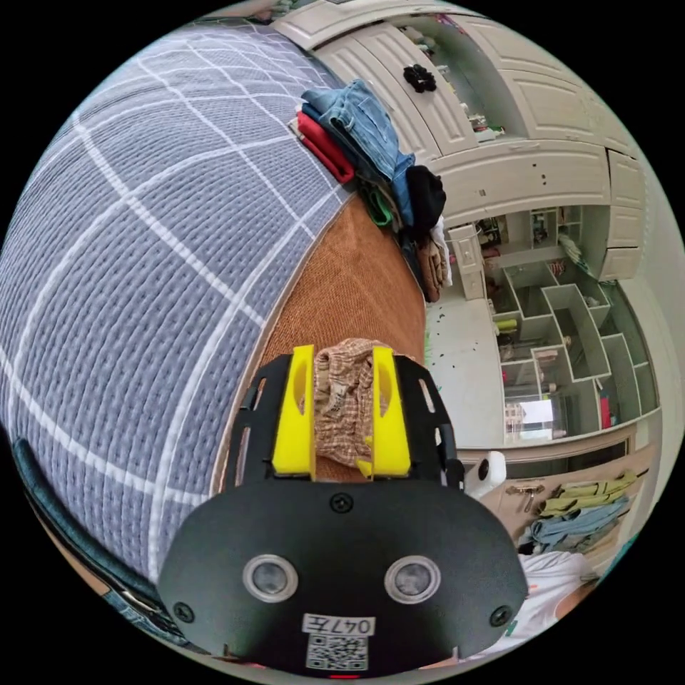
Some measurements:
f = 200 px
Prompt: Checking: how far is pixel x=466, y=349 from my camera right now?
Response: 224.9 centimeters

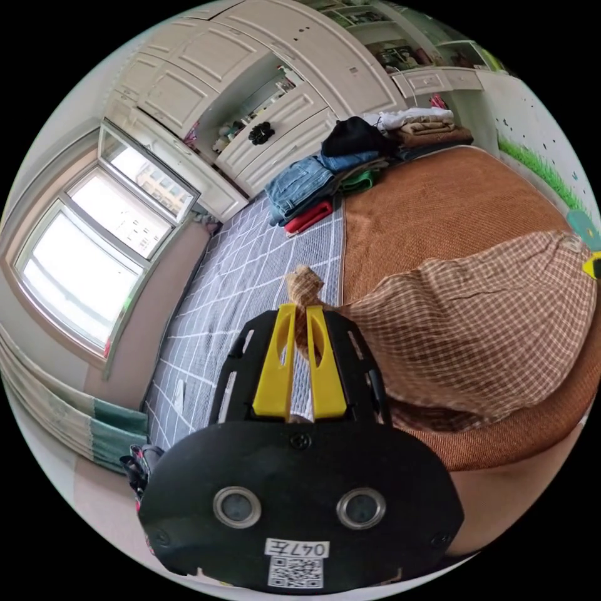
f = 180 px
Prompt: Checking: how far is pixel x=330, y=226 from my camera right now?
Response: 88.7 centimeters

